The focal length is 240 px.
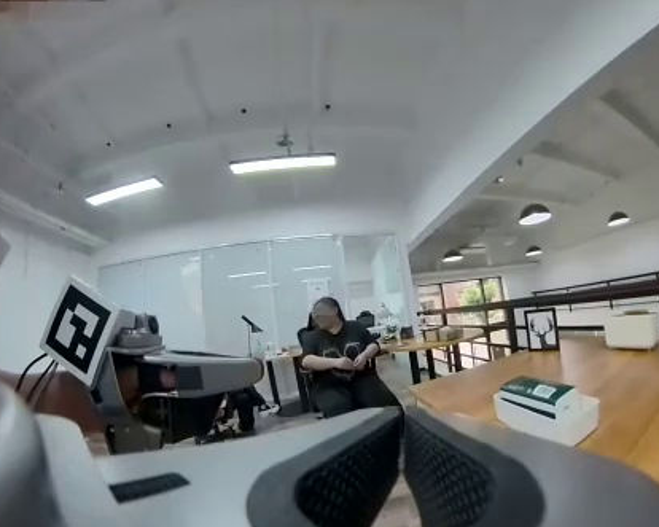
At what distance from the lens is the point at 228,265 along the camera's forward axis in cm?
389.3

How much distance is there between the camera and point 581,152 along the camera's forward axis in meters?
2.790

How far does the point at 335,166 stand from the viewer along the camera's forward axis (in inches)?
163.88

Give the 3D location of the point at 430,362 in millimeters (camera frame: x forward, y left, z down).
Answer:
(2188, -1006, 1019)

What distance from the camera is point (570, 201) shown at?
417.1cm

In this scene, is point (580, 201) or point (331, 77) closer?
point (331, 77)

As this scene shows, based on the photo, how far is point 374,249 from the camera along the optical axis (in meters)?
3.934

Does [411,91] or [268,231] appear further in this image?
[268,231]

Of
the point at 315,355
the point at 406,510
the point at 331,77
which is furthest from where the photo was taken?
the point at 331,77

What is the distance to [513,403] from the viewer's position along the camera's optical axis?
1.173 ft

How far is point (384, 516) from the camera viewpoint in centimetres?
86.0

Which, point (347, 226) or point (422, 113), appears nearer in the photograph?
point (422, 113)

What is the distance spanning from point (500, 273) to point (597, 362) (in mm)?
6450

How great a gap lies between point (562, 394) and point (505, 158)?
77.05 inches

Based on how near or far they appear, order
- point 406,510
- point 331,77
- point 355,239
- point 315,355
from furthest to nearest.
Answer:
point 355,239
point 331,77
point 315,355
point 406,510

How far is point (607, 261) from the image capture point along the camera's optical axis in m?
3.365

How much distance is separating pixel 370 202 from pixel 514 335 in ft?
10.238

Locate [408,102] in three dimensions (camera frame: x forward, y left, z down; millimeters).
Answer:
(2910, -946, -2234)

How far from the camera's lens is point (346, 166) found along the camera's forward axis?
4130mm

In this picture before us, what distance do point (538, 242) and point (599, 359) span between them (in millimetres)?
7036

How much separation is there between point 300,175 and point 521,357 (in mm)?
4090

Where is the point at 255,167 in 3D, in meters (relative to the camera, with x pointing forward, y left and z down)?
(2.825, 0.883, -1.102)

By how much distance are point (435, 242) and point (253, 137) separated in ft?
15.336
